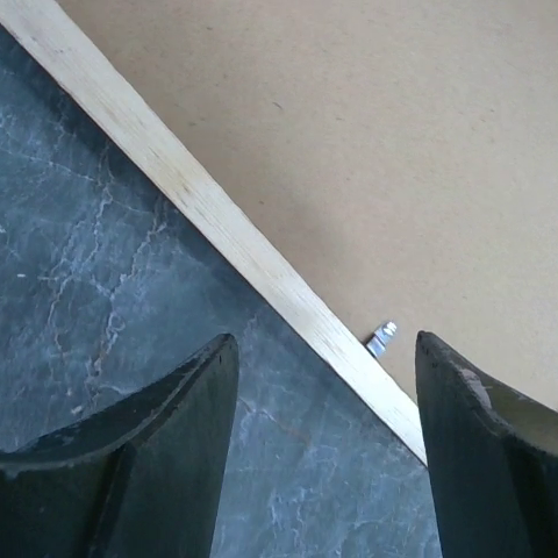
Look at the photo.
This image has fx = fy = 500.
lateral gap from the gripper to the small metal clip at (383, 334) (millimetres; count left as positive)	-24
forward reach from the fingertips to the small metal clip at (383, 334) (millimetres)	35
